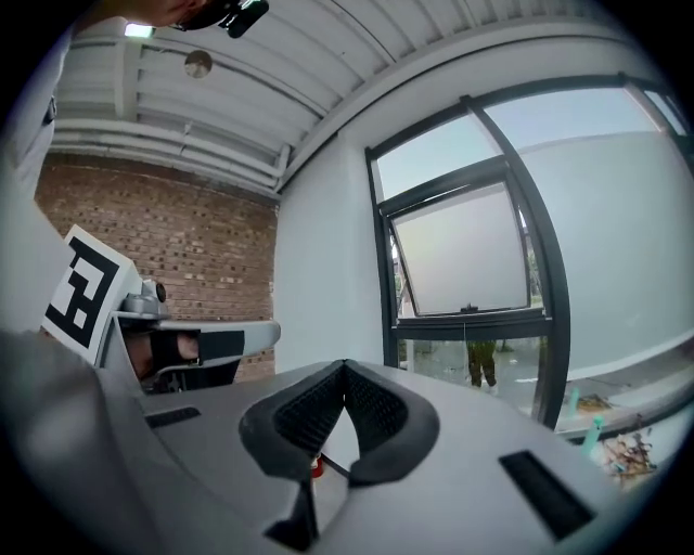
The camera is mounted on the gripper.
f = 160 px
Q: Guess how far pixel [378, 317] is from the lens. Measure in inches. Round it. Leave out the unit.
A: 38
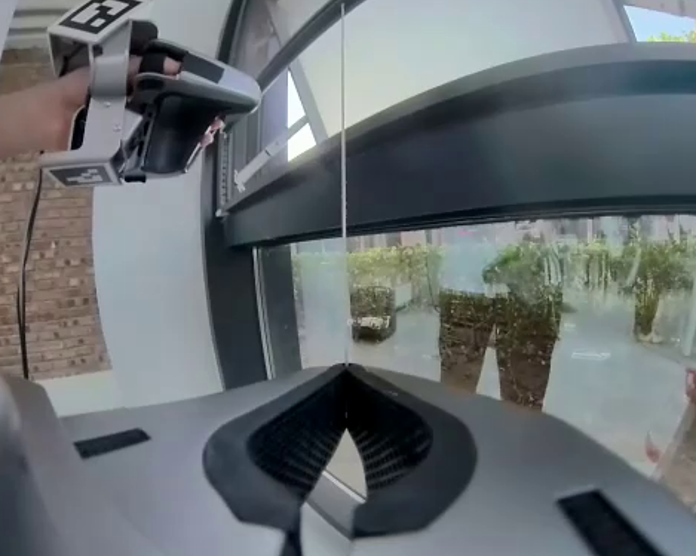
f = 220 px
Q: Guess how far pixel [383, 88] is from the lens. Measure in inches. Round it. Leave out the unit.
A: 17
